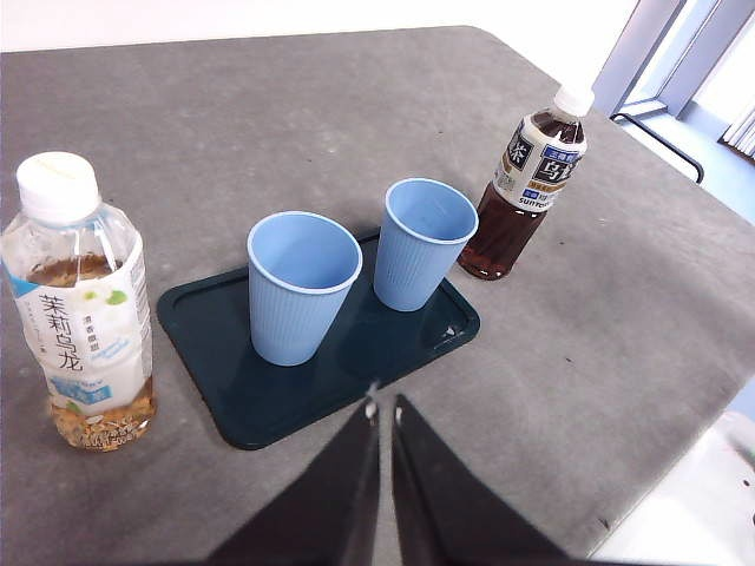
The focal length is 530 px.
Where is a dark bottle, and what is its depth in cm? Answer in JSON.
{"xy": [527, 192], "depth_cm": 50.1}
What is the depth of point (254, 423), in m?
0.402
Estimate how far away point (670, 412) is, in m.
0.530
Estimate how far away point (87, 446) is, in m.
0.352
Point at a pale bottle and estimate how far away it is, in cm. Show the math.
Pixel: (83, 304)
Endpoints: (21, 318), (145, 281)
Apparent size = sqrt((145 - 21)**2 + (318 - 281)**2) = 129 px
True size ~ 6.1 cm
Depth = focal length * true size / apparent size = 530 * 6.1 / 129 = 25.1 cm
